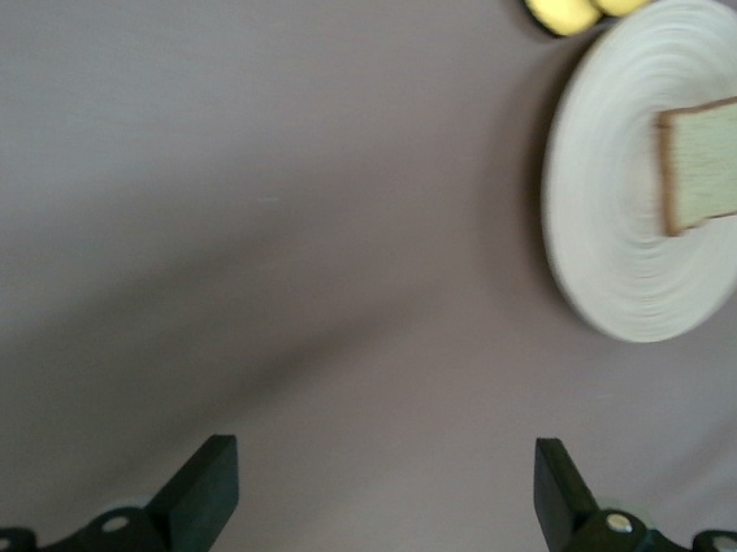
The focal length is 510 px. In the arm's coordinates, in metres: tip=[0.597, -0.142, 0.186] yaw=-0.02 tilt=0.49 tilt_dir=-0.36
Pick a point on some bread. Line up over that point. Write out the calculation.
Bread: at (725, 151)
Spot straight below the gripper: (272, 292)
Offset right in the image: about 0.407 m
Offset up in the image: about 0.077 m
Image right, in the arm's axes = (cos(yaw), sin(yaw)) = (cos(-0.02), sin(-0.02)) = (1.000, -0.020)
Image up, in the arm's axes = (-sin(yaw), cos(yaw)) = (0.020, 1.000)
Move = offset right * image right + offset up * image up = 0.407 * (1.000, -0.020) + 0.077 * (0.020, 1.000) = (0.409, 0.069) m
Target = tip + move = (0.597, -0.142) + (0.409, 0.069) = (1.006, -0.073) m
Length of the move = sqrt(0.409^2 + 0.069^2) = 0.415 m
Already lined up (within 0.02 m)? 0.415 >= 0.02, so no
